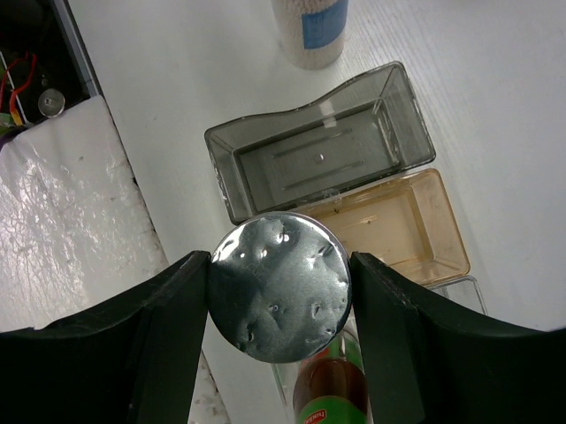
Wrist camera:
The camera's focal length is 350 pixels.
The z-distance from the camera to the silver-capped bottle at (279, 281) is 0.126 m.
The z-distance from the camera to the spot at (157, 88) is 0.345 m.
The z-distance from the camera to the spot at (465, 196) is 0.306 m.
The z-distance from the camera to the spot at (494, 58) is 0.307 m.
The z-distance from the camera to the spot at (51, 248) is 0.353 m.
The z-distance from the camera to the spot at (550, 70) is 0.301 m.
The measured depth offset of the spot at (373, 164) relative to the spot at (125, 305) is 0.231 m.
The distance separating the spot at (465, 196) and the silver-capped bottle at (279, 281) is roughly 0.247 m.
